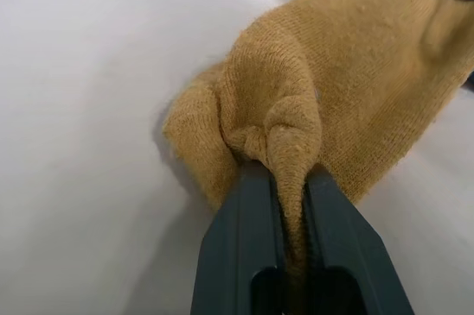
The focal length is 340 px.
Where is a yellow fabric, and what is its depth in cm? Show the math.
Position in the image: (335, 80)
Edges: (254, 22), (410, 146)
Apparent span = √((410 - 254)² + (146 - 22)²) = 199 px
Actual span ≈ 6.7 cm
Depth = focal length × actual span / apparent span = 340 × 6.7 / 199 = 11.4 cm
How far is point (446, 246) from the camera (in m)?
0.115
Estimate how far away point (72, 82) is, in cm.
11.9
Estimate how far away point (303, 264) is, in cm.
6.6
